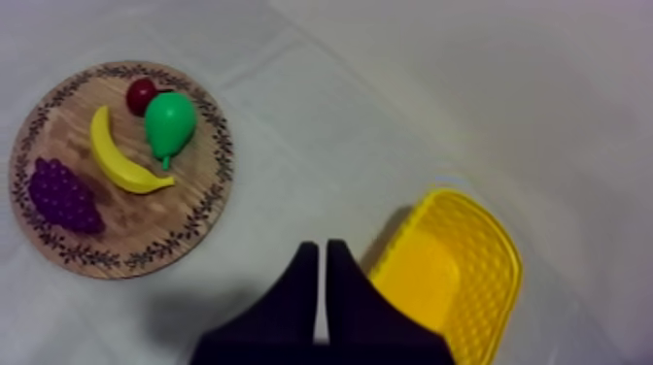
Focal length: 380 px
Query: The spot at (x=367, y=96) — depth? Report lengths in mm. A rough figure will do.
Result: 597 millimeters
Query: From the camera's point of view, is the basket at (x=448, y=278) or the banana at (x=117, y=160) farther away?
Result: the basket
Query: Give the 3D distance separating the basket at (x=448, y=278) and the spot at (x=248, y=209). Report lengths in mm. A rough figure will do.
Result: 293 millimeters
